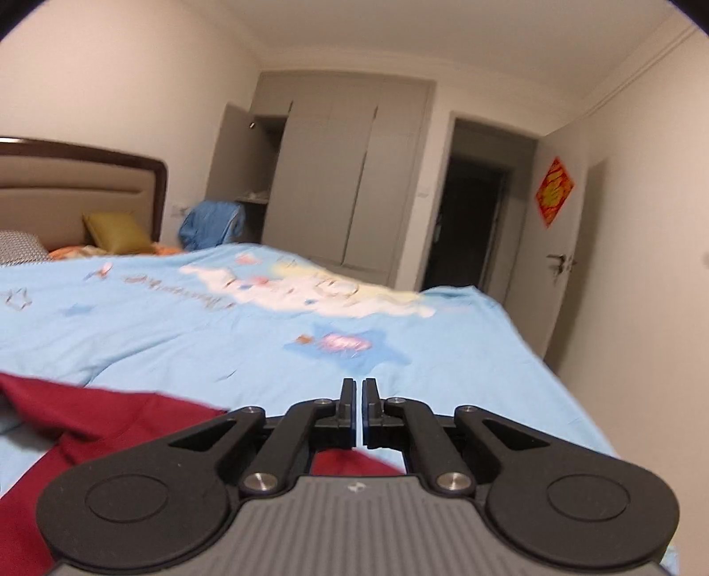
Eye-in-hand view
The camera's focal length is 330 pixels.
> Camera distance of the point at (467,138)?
The picture puts the point at (467,138) at a depth of 3.31 m.
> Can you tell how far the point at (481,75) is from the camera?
The distance from the camera to the point at (481,75) is 2.25 m.
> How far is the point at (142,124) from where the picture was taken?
The point at (142,124) is at a depth of 1.72 m.
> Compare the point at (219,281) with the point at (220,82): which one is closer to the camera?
Measured from the camera, the closer of the point at (219,281) and the point at (220,82) is the point at (219,281).
